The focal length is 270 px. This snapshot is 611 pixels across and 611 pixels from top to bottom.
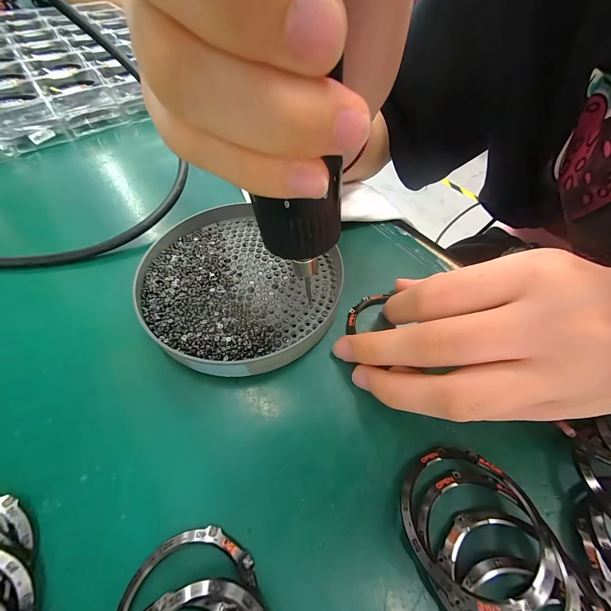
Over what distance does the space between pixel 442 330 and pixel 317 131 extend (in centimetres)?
8.2

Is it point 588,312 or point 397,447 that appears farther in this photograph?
point 397,447

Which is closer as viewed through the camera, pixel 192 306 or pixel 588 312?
pixel 588 312

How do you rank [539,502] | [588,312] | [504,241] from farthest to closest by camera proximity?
[504,241] → [539,502] → [588,312]

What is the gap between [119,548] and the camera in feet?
0.327

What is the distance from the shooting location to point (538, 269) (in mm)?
96

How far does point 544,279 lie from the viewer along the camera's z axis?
0.308 ft

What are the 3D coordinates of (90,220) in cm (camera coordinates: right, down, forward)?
(-30.4, -11.9, 38.1)

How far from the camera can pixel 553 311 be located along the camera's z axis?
0.090 m

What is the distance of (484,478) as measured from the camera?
0.362ft

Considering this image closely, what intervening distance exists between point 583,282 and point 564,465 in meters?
0.085

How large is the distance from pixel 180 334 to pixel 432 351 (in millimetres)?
114

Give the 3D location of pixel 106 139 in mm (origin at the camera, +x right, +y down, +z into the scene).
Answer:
(-205, -171, 278)

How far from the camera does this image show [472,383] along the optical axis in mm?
95

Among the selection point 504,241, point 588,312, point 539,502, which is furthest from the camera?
point 504,241

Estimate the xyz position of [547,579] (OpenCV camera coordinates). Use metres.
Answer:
(0.075, 0.085, 0.084)

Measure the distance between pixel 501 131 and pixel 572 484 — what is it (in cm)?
23.2

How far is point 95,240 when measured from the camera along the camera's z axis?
397 mm

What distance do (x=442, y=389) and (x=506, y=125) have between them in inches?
8.50

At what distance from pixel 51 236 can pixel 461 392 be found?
1.618 ft

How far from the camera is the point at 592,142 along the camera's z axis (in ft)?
0.554

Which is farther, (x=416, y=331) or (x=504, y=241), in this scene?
(x=504, y=241)

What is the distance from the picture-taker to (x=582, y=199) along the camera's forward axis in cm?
18.8
